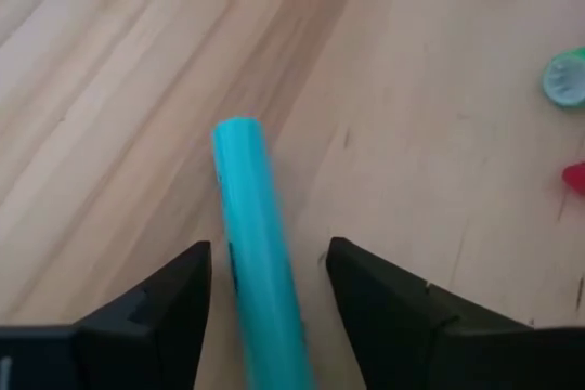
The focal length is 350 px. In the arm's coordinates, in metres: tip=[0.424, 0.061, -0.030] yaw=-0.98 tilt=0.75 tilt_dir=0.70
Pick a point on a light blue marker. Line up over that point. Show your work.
Light blue marker: pixel (256, 244)
Where the gripper would land: (274, 259)
Offset right in the picture ≈ -0.003 m
Offset up in the picture ≈ -0.006 m (measured parallel to the ground, though from here the point appears above the landing spot)
Picture right, in the arm's axes = (cos(yaw), sin(yaw)) = (cos(-0.98), sin(-0.98)) = (0.557, -0.830)
Picture up, in the arm's axes = (-sin(yaw), cos(yaw)) = (0.830, 0.557)
Move = offset right * picture right + offset up * picture up = -0.003 * (0.557, -0.830) + (-0.006) * (0.830, 0.557) = (-0.007, -0.001) m
New position = tip + move = (0.424, 0.061) + (-0.007, -0.001) = (0.417, 0.060) m
Length of the move = sqrt((-0.007)^2 + (-0.001)^2) = 0.007 m
Lined up before moving (within 0.02 m)? 0.007 < 0.02, so yes
